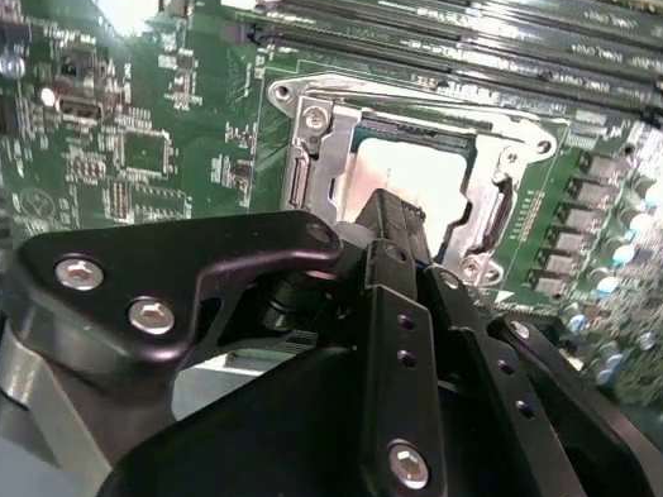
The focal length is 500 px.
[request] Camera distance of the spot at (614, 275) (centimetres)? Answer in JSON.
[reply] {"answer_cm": 20.3}
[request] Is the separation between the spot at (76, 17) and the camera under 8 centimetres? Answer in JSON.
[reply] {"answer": false}
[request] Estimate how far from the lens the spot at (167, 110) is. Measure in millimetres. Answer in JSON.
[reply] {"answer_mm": 175}
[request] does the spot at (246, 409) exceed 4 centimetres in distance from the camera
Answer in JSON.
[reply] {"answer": true}
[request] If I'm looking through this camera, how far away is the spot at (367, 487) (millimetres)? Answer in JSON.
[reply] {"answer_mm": 61}
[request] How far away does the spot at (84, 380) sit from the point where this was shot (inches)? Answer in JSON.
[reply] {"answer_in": 2.8}
